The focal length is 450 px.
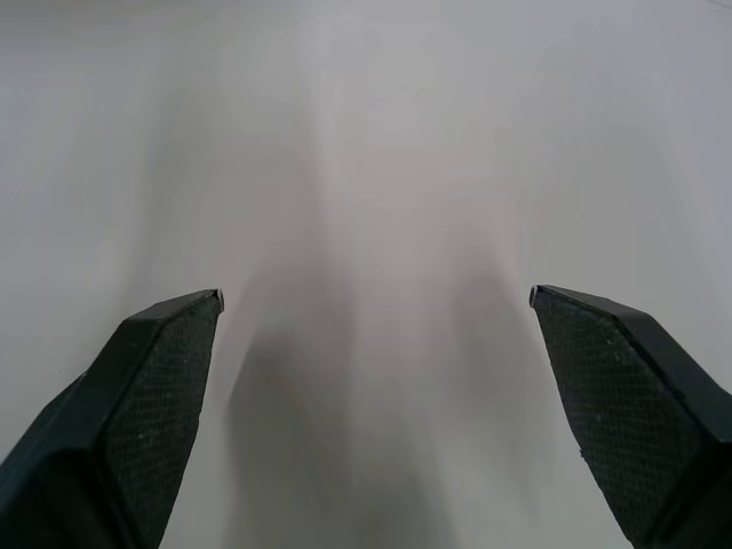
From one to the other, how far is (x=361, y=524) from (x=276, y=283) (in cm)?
6.4

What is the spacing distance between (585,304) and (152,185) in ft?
0.396

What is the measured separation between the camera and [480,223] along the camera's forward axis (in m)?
0.134

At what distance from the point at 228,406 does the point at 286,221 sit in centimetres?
5.4

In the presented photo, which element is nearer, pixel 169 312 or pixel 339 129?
pixel 169 312

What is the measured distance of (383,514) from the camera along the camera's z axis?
10.3cm

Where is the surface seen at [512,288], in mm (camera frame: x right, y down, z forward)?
(43, 4, 125)

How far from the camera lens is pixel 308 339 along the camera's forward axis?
0.392ft

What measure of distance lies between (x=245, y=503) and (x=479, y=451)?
56 mm

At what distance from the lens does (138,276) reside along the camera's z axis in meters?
0.121

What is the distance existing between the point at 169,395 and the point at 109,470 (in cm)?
1.7

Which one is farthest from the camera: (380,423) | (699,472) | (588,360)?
(380,423)

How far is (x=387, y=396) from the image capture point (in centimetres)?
11.4

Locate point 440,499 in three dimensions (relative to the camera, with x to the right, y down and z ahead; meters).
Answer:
(0.019, 0.053, 0.105)

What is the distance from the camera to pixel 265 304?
0.403 ft

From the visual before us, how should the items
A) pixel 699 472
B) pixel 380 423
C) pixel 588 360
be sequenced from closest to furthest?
pixel 699 472, pixel 588 360, pixel 380 423

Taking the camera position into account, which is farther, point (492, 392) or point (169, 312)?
point (492, 392)

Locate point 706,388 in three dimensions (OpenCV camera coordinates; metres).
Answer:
(0.047, 0.016, 0.061)

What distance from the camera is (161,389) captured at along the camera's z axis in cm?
6.9

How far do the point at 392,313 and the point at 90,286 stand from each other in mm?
82

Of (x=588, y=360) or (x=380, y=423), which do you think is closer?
(x=588, y=360)

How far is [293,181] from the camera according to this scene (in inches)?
5.45

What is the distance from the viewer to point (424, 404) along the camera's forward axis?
113 millimetres
